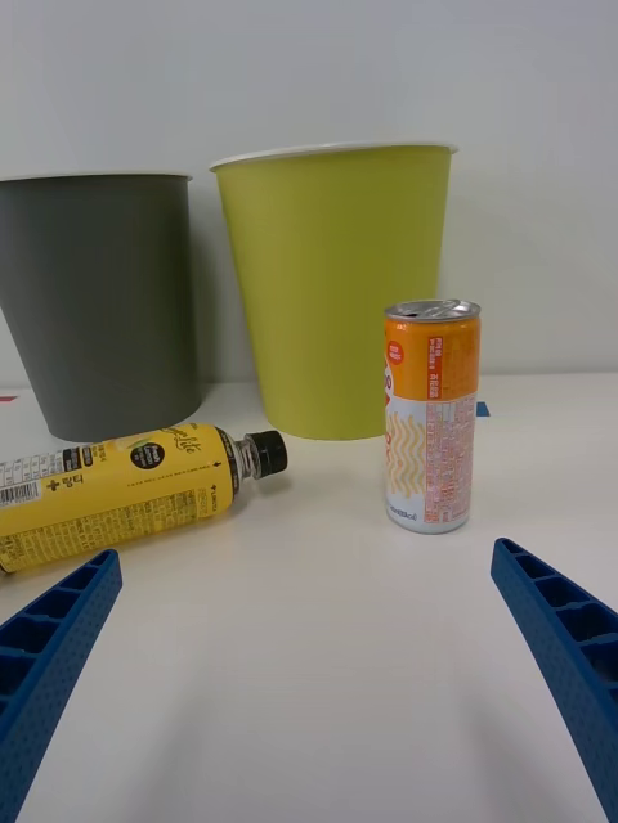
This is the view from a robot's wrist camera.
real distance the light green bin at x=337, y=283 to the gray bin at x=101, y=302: 205 mm
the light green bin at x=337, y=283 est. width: 169 mm
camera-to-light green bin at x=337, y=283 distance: 393 mm
